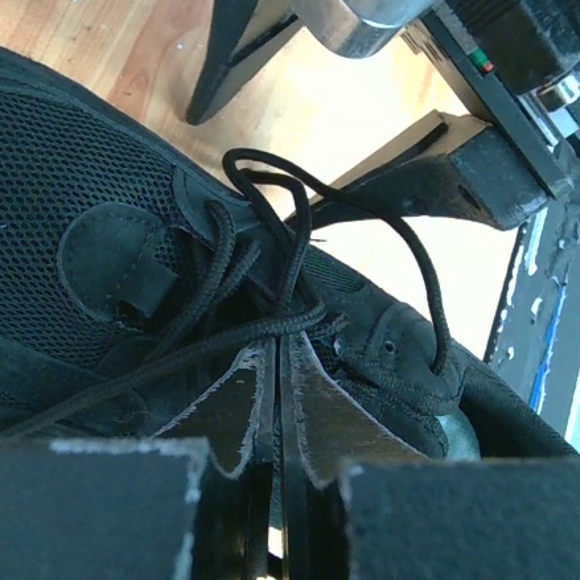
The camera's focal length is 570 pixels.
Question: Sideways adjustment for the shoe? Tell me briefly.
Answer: Probably 58 millimeters to the left.

